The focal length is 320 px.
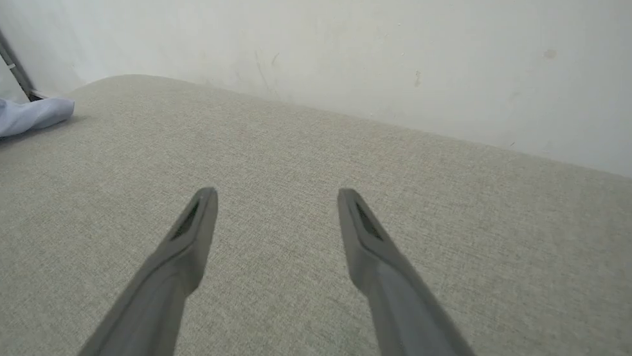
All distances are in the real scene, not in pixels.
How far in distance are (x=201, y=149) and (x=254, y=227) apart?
11.8 centimetres

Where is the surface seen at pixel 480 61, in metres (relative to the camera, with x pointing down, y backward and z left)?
(-0.129, -0.362, -0.181)

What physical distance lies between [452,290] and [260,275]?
101mm

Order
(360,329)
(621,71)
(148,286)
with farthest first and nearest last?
(621,71) > (360,329) > (148,286)

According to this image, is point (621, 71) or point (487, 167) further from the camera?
point (621, 71)

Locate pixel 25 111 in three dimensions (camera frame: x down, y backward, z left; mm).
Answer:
(-77, -328, 343)

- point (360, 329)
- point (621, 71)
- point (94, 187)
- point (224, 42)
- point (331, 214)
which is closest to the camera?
point (360, 329)

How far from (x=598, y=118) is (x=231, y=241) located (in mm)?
380

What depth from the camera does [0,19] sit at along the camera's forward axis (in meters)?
1.071

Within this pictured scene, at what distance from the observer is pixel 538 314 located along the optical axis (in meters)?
0.164

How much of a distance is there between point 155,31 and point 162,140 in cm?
46.4

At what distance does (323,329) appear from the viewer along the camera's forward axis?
157 millimetres

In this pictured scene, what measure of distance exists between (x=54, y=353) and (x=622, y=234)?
1.074ft

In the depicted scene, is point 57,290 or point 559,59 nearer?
point 57,290

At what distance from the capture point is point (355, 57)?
0.436 metres

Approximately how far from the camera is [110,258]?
0.189m

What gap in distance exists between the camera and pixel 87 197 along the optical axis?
9.30 inches

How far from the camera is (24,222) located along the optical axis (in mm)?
217

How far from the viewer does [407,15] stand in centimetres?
36.8

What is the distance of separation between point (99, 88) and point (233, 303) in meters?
0.468

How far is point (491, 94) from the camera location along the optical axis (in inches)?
14.94

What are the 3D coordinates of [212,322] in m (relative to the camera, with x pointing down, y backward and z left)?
(0.073, -0.158, 0.052)

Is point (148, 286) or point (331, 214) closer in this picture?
point (148, 286)
